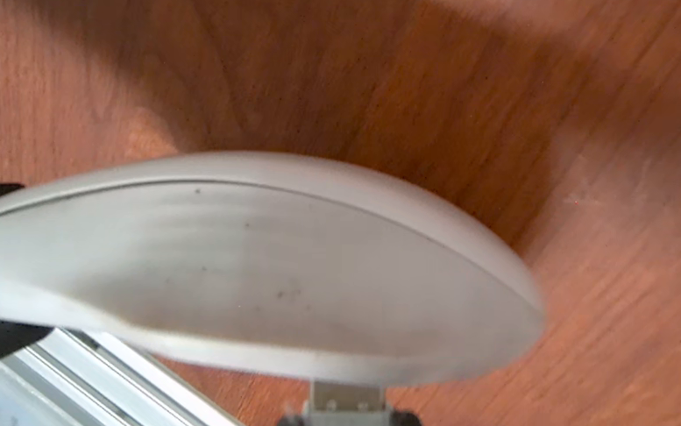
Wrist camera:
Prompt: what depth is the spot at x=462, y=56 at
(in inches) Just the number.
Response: 4.5

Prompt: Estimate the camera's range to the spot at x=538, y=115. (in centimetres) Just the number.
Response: 11.5

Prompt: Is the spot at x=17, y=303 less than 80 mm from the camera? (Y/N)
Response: N

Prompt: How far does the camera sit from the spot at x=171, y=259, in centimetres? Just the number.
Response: 9.2

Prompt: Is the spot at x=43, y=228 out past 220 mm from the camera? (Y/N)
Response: N

